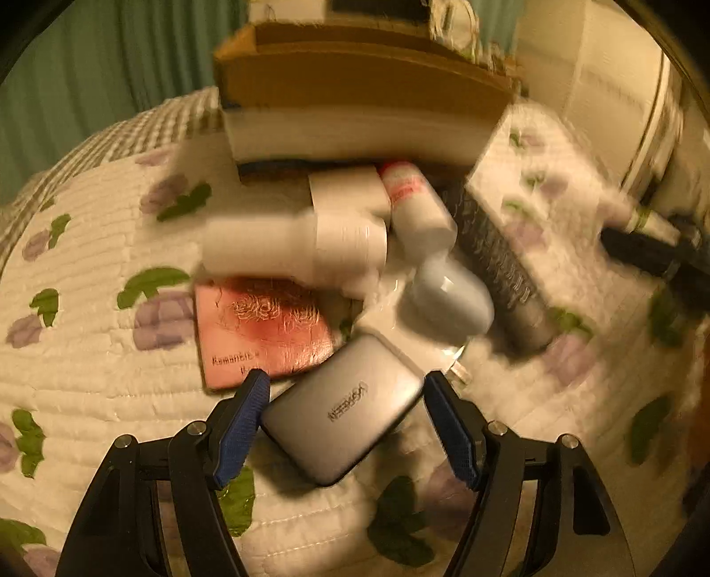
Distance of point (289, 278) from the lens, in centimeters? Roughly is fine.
16 centimeters
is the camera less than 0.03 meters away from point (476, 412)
no
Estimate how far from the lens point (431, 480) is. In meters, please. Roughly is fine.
0.10 meters
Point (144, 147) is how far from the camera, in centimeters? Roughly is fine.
21 centimeters
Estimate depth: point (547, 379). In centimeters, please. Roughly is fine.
13 centimeters
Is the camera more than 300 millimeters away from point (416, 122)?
no
